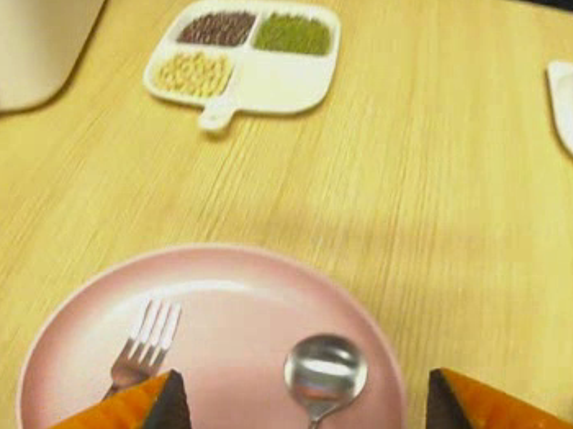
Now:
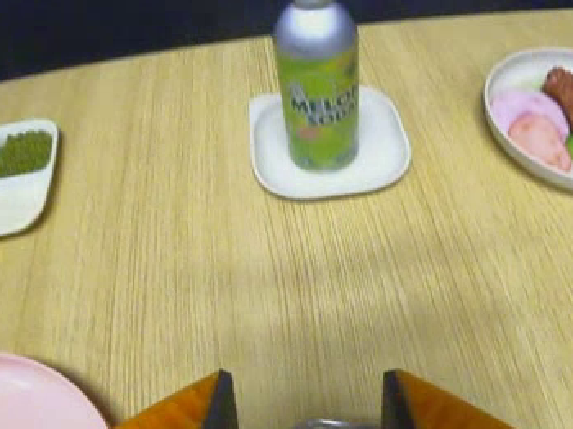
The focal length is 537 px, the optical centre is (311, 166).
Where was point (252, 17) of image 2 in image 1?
out of view
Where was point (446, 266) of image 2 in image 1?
out of view
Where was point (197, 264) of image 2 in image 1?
[494, 207]
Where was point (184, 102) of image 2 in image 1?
[474, 44]
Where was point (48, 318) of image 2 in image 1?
[311, 220]
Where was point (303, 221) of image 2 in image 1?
out of view
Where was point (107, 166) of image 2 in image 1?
[392, 77]
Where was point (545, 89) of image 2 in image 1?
out of view
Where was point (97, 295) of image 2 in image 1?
[375, 210]
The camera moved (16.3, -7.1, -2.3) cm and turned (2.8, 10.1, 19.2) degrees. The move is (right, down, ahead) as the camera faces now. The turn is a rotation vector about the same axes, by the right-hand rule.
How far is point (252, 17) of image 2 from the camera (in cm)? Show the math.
Match in image 1: out of view, so can't triangulate
Depth by eye: about 70.5 cm
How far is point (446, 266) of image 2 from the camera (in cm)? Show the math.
Match in image 1: out of view, so can't triangulate
Depth by eye: about 38.8 cm
